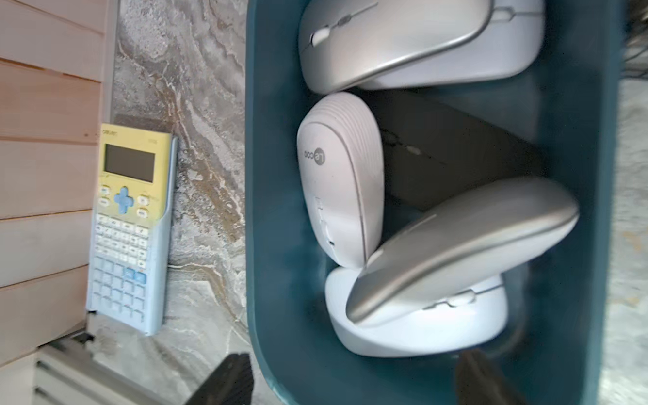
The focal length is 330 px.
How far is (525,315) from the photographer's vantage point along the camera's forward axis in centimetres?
18.0

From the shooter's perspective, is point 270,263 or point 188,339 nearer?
point 270,263

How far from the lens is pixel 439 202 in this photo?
0.176 meters

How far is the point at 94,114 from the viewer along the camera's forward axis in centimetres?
38.1

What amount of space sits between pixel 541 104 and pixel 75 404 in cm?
49.0

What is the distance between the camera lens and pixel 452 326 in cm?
18.2

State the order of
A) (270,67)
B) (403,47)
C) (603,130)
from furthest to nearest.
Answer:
(270,67)
(403,47)
(603,130)

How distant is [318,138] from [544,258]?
136mm

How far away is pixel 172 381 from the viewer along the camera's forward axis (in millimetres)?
318

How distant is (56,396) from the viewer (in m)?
0.386

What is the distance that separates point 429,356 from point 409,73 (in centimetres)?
16.2

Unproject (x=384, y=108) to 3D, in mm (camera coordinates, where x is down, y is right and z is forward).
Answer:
(-52, 36, 187)

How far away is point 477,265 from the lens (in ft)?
0.429

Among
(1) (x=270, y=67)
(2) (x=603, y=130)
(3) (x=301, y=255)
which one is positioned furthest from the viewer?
(3) (x=301, y=255)

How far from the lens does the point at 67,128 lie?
1.195ft

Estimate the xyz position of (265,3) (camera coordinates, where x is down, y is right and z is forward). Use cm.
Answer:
(-9.6, -3.0, 16.6)

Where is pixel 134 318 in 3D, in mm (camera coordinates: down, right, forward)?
(92, -160, 302)

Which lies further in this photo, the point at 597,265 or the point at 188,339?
the point at 188,339

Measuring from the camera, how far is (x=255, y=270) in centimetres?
18.4

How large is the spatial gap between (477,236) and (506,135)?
6.5 centimetres

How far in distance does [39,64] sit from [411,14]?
36.4 centimetres

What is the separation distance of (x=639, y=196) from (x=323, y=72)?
7.07 inches

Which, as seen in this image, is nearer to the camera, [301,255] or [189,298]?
[301,255]
